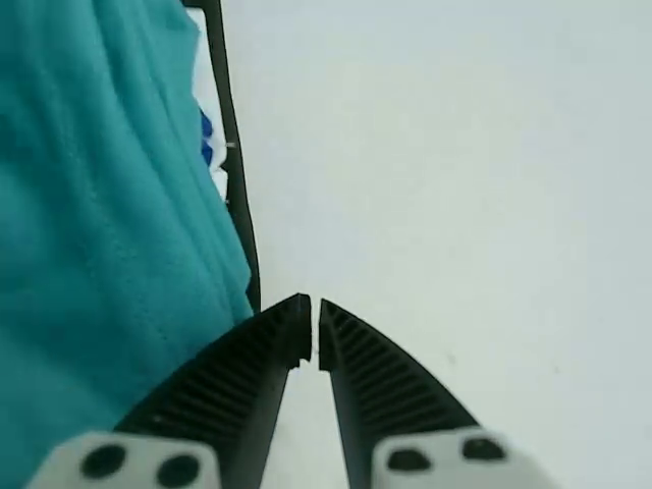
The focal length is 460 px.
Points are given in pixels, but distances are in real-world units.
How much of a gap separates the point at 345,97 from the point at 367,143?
0.067 ft

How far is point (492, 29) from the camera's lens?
0.205 m

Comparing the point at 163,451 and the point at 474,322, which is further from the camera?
the point at 474,322

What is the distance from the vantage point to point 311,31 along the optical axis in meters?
0.186

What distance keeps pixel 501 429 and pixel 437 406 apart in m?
0.124

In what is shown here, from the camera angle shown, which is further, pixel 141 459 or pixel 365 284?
pixel 365 284

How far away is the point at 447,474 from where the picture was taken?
7.1 cm

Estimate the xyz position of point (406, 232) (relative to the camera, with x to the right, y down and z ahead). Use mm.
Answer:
(29, -5, 190)

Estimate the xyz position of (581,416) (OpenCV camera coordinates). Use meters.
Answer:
(0.108, 0.075, 0.202)

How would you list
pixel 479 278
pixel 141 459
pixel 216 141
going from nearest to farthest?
pixel 141 459
pixel 216 141
pixel 479 278

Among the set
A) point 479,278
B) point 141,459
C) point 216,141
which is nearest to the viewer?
point 141,459

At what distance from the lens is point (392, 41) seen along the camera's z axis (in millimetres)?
194

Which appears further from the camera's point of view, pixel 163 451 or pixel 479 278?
pixel 479 278

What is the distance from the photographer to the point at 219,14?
171 millimetres

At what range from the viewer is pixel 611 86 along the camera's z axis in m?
0.217

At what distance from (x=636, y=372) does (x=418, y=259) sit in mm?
118

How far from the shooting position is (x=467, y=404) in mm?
191

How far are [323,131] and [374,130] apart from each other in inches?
0.85

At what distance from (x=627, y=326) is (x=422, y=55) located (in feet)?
0.503

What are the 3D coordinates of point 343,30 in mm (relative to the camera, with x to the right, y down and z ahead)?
(3, -88, 189)

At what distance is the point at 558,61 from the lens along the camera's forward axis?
211 mm

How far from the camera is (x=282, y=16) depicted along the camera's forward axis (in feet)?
0.601

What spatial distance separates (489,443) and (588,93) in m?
0.194
